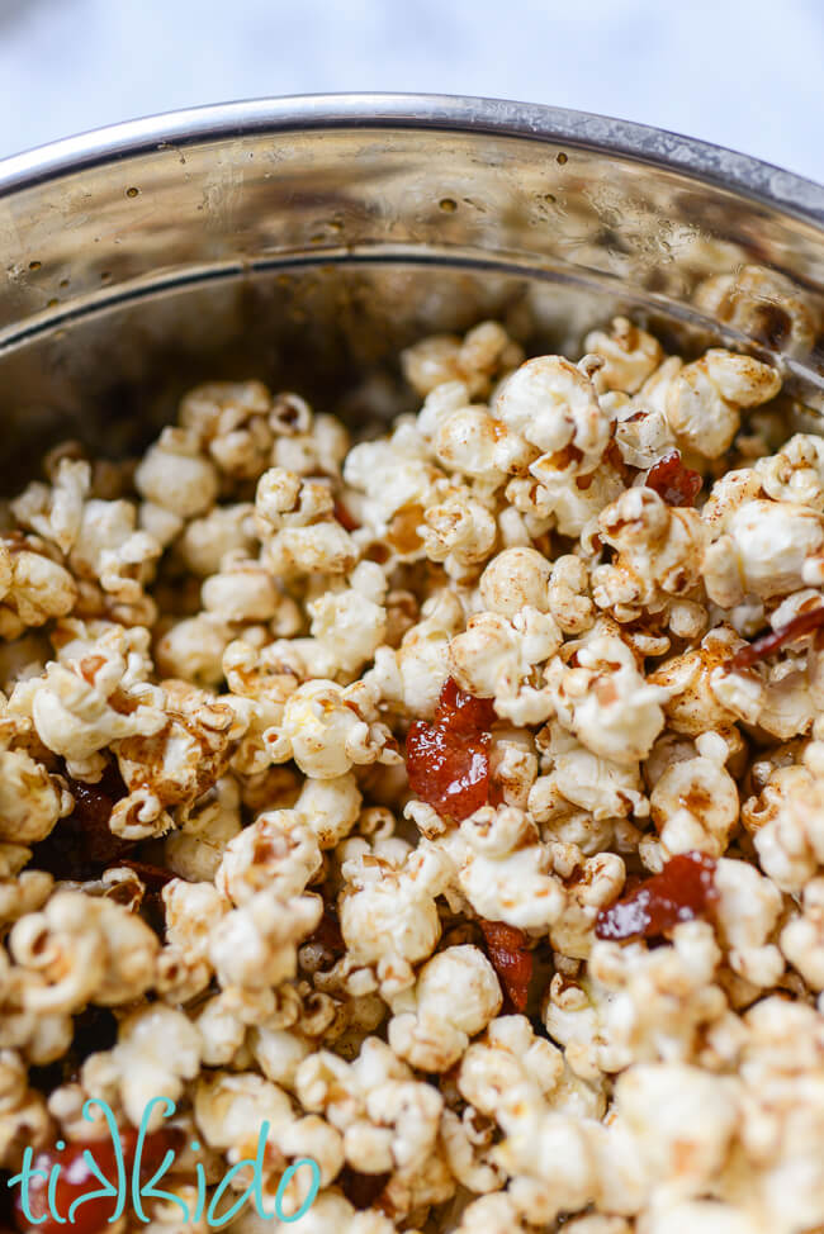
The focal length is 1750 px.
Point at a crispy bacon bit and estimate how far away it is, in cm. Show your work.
Position in the image: (451, 754)
Edges: (445, 817), (454, 682)
Span in the image = √((454 − 445)² + (817 − 682)²) = 135 px
Actual span ≈ 2.9 cm
Depth = focal length × actual span / span in the image = 1750 × 2.9 / 135 = 37.6 cm
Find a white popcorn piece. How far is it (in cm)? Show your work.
Position in the image: (606, 697)
Edges: (576, 641), (640, 758)
Span in the image = √((640 − 576)² + (758 − 641)²) = 133 px
Actual span ≈ 2.7 cm
Depth = focal length × actual span / span in the image = 1750 × 2.7 / 133 = 35.5 cm
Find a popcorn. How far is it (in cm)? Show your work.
Position in the image: (90, 705)
Edges: (33, 725), (155, 686)
Span in the image = √((155 − 33)² + (725 − 686)²) = 128 px
Actual span ≈ 2.7 cm
Depth = focal length × actual span / span in the image = 1750 × 2.7 / 128 = 36.9 cm
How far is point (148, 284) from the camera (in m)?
0.419
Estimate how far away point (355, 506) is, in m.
0.437
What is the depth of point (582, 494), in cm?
38.8
